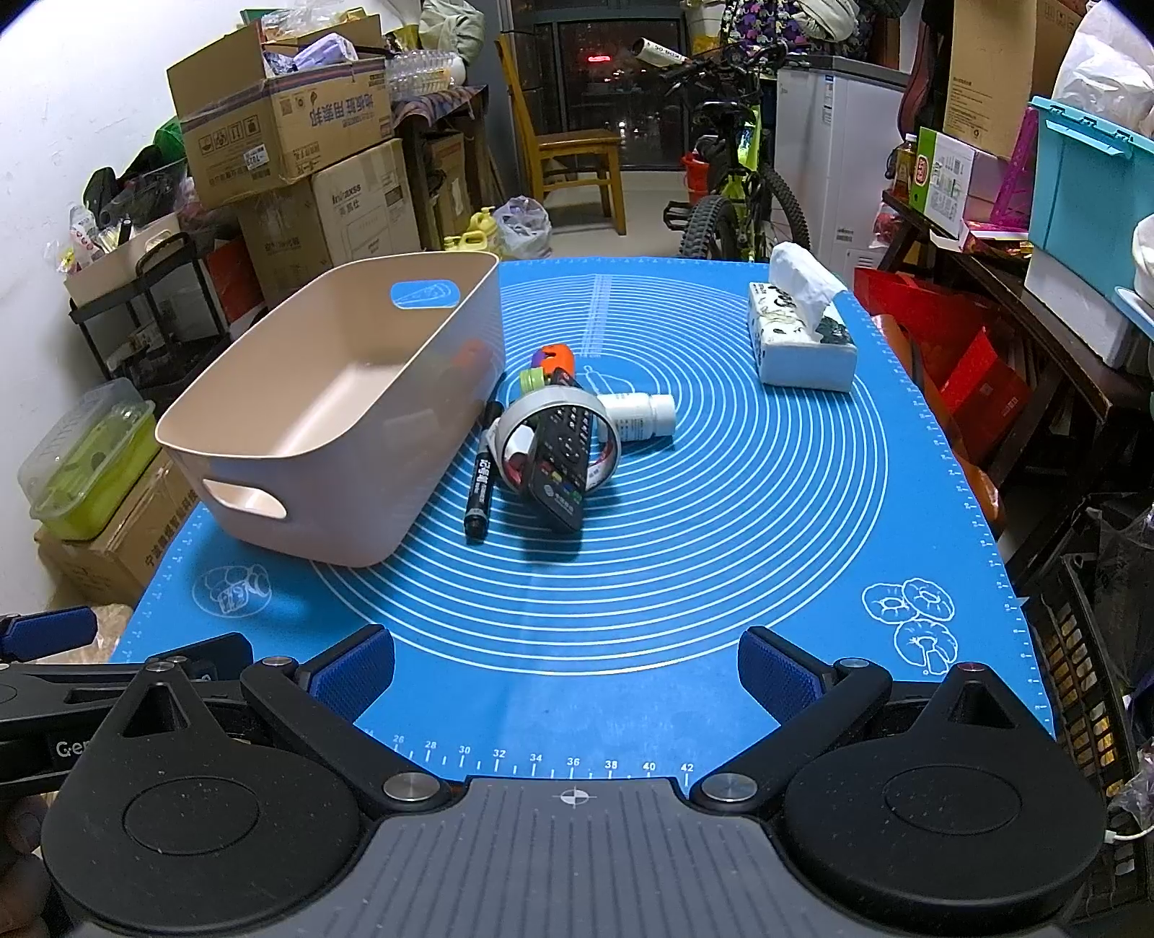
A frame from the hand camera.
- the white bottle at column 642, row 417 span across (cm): 5.0
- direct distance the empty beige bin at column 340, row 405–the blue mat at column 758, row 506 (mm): 399
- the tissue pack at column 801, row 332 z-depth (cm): 43.1
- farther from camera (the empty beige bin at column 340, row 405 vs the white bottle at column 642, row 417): empty beige bin
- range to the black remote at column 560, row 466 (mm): 362
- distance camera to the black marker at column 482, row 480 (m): 0.386
